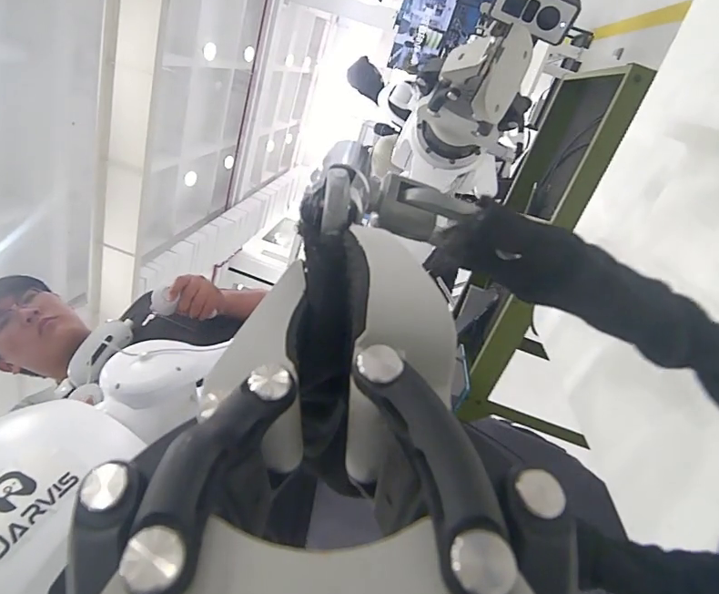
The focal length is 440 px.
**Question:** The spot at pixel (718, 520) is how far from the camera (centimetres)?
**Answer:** 29.5 cm

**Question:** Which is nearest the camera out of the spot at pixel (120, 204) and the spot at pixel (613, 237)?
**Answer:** The spot at pixel (613, 237)

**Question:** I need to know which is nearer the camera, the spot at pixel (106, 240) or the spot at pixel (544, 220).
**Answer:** The spot at pixel (544, 220)

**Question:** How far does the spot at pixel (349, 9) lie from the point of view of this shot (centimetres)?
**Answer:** 546.2 cm

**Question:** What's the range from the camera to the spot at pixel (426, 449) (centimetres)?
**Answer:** 7.3 cm

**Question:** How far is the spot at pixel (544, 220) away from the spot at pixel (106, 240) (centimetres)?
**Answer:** 459.4 cm

